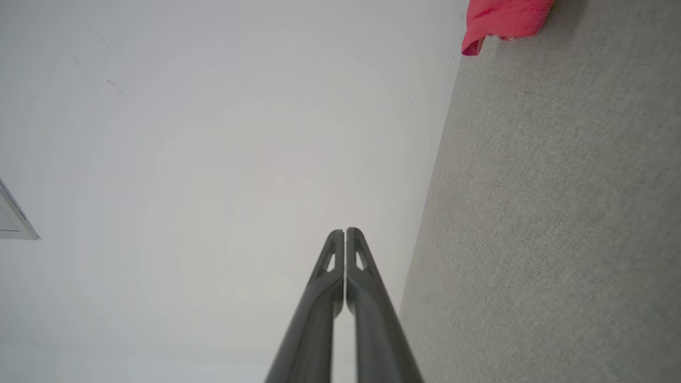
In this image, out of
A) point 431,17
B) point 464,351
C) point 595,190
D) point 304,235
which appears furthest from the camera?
point 304,235

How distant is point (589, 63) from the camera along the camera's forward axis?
146mm

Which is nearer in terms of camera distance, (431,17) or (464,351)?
(464,351)

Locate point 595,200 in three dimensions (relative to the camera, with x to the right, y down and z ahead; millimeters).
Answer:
(145, 6, 142)

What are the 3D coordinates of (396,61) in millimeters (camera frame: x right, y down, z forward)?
(112, -250, 508)

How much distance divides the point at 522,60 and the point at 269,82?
43.2 cm

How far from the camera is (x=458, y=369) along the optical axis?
293mm

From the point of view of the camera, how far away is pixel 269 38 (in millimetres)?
479

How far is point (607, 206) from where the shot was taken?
0.135 meters

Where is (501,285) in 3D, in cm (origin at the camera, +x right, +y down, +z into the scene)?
(13.9, 8.2, 22.0)

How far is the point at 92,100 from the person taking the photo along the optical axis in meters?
0.508

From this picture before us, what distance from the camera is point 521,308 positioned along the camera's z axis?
0.196 metres

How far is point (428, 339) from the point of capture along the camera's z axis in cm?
38.7

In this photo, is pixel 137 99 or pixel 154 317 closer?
pixel 137 99

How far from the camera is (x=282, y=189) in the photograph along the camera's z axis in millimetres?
617

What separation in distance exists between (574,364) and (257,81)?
0.571 meters

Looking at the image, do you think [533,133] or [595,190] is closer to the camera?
[595,190]

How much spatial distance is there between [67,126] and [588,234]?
831mm

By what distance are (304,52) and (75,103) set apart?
48.2 cm

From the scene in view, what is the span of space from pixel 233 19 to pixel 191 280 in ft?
2.156

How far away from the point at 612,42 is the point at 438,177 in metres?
0.255

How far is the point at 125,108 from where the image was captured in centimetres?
51.9

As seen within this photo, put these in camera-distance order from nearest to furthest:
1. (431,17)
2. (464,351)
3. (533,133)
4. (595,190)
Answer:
(595,190)
(533,133)
(464,351)
(431,17)
